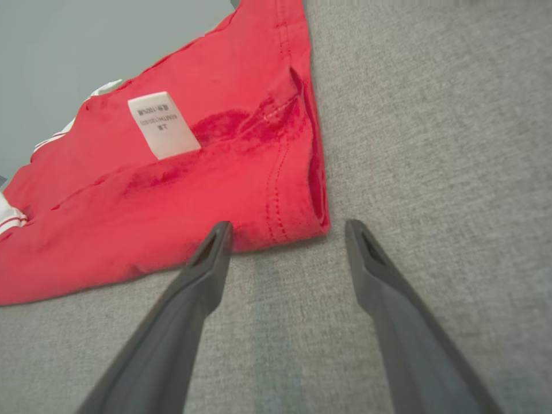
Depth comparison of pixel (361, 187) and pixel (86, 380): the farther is pixel (86, 380).
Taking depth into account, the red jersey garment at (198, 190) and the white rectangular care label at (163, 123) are 3.5 cm apart.
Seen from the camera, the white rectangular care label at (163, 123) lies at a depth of 13.2 cm.
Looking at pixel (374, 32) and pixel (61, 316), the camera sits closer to pixel (374, 32).
